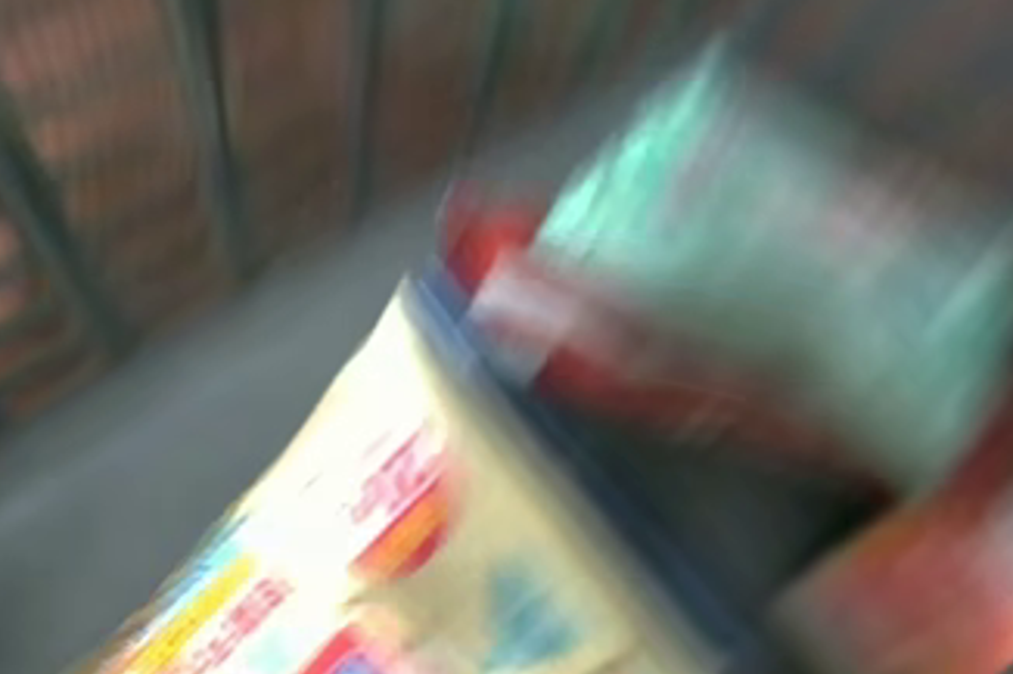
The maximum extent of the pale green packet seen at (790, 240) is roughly 0.129 m.
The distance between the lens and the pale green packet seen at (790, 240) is 0.284 m.
